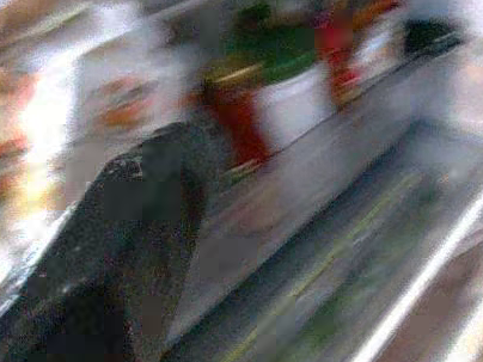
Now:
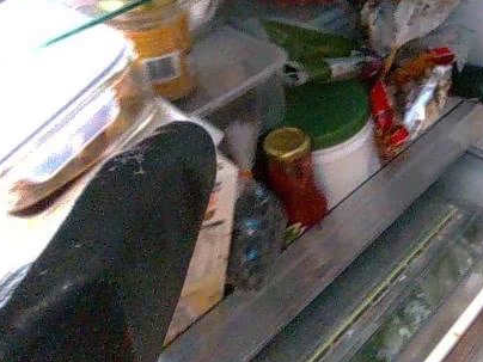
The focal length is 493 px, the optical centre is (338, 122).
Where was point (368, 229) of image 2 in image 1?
[321, 189]
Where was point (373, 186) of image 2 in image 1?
[324, 136]
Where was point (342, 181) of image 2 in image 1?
[290, 121]
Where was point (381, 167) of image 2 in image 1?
[332, 115]
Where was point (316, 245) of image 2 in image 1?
[265, 193]
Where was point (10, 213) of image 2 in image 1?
out of view
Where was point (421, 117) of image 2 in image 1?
[373, 61]
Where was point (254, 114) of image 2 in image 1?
[195, 37]
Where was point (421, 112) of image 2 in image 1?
[372, 56]
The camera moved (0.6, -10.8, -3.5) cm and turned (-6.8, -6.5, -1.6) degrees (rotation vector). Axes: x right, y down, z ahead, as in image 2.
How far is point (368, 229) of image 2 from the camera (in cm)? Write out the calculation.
Same point in image 1: (321, 189)
Lens distortion: small
Without the rotation = (321, 189) rotated by (6.8, 6.5, 1.6) degrees = (376, 130)
Shift in y = 130 − 229 = -99 px
Pixels from centre = 130 − 122 = 8 px
Depth = (focal length × move down − pixels from centre × move ahead) / shift = (493 × (-10.8) − 8 × (-3.5)) / (-99) = (-5324.4 − (-28)) / (-99) = -5296.4 / (-99) = 53.5 cm
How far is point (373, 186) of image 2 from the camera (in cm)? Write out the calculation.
Same point in image 1: (324, 136)
Lens distortion: small
Without the rotation = (324, 136) rotated by (6.8, 6.5, 1.6) degrees = (381, 78)
Shift in y = 78 − 186 = -108 px
Pixels from centre = 78 − 122 = -44 px
Depth = (focal length × move down − pixels from centre × move ahead) / shift = (493 × (-10.8) − (-44) × (-3.5)) / (-108) = (-5324.4 − 154) / (-108) = -5478.4 / (-108) = 50.7 cm
